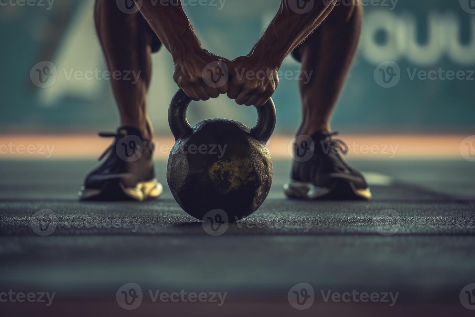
3D distance between the shoe sole at pixel column 325, row 192 and the black athletic sneaker at pixel column 323, row 171	5 centimeters
the kettlebell at pixel column 219, row 162 width	21 centimeters
line length the kettlebell handle at pixel column 186, row 128 to the kettlebell at pixel column 219, row 162	10 centimeters
length of the kettlebell handle at pixel column 186, row 128	18 centimeters
the black athletic sneaker at pixel column 323, row 171 distance from lens	143 centimeters
